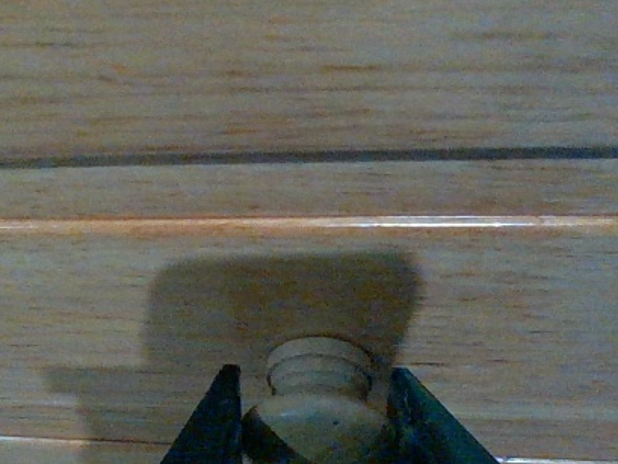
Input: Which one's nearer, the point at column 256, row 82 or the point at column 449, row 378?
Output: The point at column 256, row 82
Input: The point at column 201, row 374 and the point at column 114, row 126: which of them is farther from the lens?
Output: The point at column 201, row 374
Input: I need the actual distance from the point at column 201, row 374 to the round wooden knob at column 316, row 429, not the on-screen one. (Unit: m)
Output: About 0.029 meters
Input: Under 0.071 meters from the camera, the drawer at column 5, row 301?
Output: No
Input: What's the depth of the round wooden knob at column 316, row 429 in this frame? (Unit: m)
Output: About 0.086 meters
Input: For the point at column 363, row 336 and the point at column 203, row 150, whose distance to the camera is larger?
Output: The point at column 363, row 336
